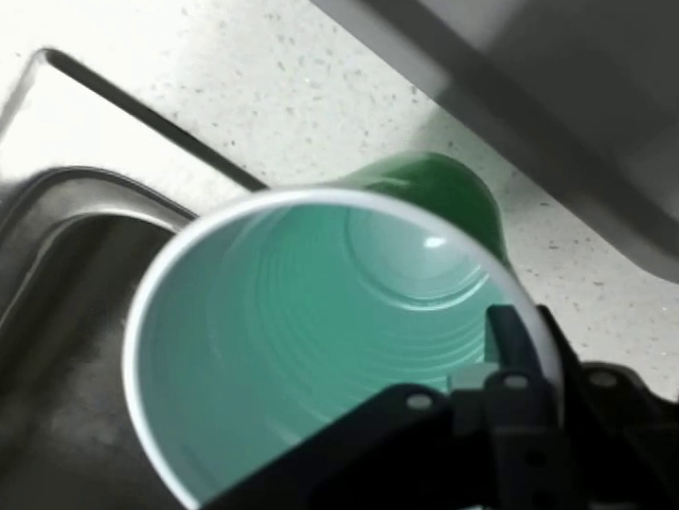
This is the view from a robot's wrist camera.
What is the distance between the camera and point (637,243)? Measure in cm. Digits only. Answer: 26.6
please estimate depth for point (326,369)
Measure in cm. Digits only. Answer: 21.6
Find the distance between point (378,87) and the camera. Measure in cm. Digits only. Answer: 26.7
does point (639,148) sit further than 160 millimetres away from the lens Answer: yep
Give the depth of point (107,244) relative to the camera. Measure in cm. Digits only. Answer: 34.2
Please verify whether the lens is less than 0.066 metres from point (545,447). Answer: nope
